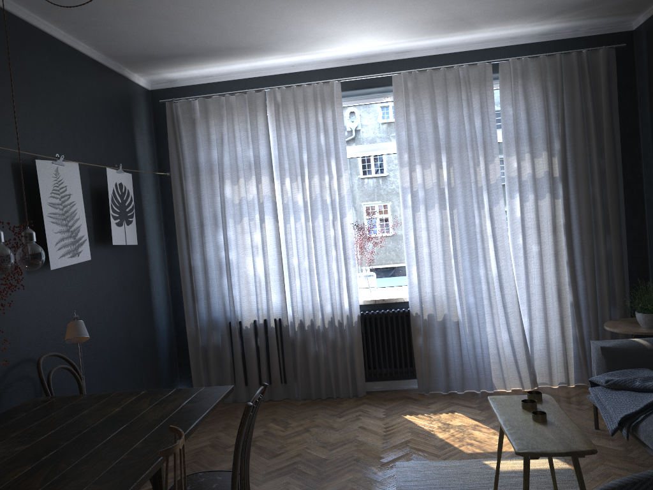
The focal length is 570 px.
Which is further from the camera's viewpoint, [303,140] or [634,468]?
[303,140]

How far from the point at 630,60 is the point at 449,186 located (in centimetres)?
187

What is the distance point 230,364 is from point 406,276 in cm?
182

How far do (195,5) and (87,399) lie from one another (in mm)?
2480

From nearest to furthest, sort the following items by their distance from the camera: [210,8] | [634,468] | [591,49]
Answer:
1. [634,468]
2. [210,8]
3. [591,49]

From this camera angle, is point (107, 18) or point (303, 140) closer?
point (107, 18)

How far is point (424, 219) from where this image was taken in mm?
4883

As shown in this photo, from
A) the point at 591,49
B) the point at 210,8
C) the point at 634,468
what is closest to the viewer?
the point at 634,468

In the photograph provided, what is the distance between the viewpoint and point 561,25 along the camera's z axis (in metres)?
4.65

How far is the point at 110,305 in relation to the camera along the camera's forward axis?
4235 millimetres

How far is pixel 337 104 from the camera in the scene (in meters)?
4.90

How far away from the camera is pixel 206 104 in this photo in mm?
5085

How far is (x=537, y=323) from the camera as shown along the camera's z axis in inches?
190

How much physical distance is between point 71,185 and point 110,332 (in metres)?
1.15

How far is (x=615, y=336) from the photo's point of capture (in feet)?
15.6

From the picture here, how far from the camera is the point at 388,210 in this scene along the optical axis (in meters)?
5.30

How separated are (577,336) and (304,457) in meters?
2.57

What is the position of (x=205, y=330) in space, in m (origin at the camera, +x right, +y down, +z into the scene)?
(-1.10, 0.70, 5.15)

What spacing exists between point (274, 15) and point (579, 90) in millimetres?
2561

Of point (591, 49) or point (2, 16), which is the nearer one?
point (2, 16)

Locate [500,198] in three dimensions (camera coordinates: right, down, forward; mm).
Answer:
(1477, -474, 4790)

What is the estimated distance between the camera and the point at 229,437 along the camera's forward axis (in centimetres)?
428

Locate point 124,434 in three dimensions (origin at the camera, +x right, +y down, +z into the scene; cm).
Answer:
(-83, 74, 232)
